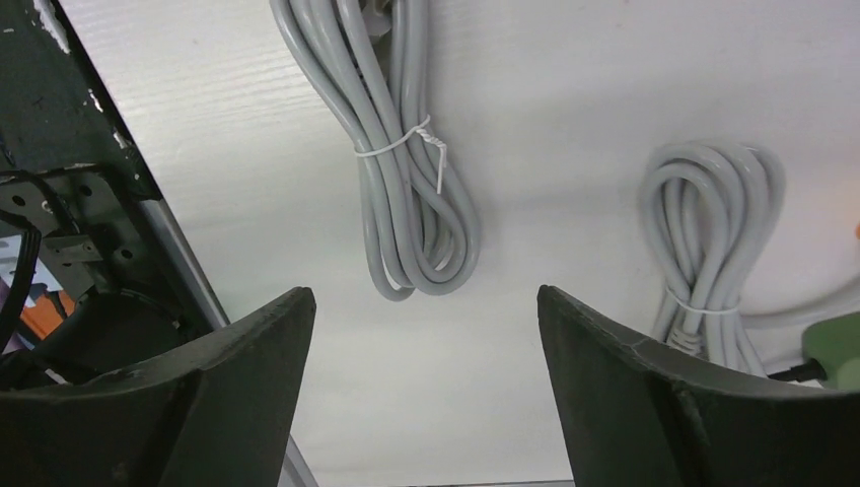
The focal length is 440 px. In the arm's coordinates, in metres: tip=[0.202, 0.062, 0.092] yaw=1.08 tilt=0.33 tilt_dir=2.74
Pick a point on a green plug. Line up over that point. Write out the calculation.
Green plug: pixel (832, 337)
Spot straight below the gripper: (429, 200)
Error right in the picture ≈ 0.230 m
Error up in the picture ≈ -0.085 m
Picture right, in the arm's axes = (cos(yaw), sin(yaw)) = (cos(1.08), sin(1.08)) = (0.471, 0.882)
Picture up, in the arm's axes = (-sin(yaw), cos(yaw)) = (-0.882, 0.471)
Move = error right · picture right + error up · picture up = 0.230 · (0.471, 0.882) + (-0.085) · (-0.882, 0.471) = (0.183, 0.163) m
Target = tip + move = (0.202, 0.062) + (0.183, 0.163) = (0.385, 0.225) m
Length of the move = √(0.183² + 0.163²) = 0.245 m
Lined up to begin with (within 0.02 m)? 0.245 ≥ 0.02, so no
